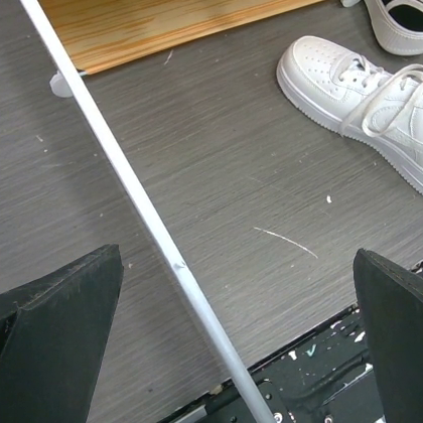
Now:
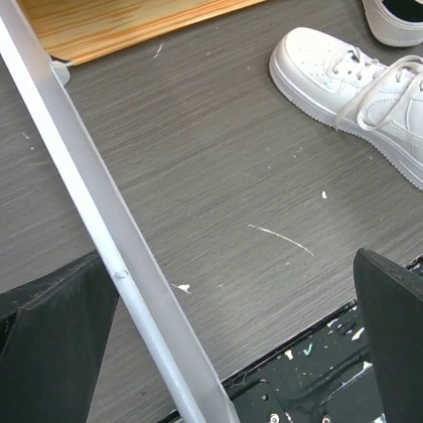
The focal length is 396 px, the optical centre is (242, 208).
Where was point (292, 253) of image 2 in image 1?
[297, 256]
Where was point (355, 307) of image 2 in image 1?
[357, 310]
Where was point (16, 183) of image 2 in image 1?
[30, 184]
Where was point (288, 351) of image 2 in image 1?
[292, 352]
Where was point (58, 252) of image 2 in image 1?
[70, 251]
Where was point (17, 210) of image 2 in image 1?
[30, 211]
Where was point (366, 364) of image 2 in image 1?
[368, 365]
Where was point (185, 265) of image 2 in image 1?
[192, 266]
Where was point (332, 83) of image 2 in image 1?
[338, 90]
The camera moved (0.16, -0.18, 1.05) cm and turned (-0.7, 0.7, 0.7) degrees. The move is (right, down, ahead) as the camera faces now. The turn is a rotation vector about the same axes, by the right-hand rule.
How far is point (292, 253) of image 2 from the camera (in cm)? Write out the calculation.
Match in image 1: (297, 256)
Lens distortion: small
Corrected for the turn = (297, 256) rotated by (0.7, -0.7, -0.7) degrees = (293, 250)
Disparity in y = 250 - 253 = -3 px, too small to triangulate
Depth by eye: about 43.1 cm
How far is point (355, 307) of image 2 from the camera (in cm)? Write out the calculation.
Match in image 1: (357, 310)
Lens distortion: small
Corrected for the turn = (357, 310) rotated by (0.7, -0.7, -0.7) degrees = (353, 303)
Disparity in y = 303 - 307 = -4 px, too small to triangulate
Depth by eye: about 42.1 cm
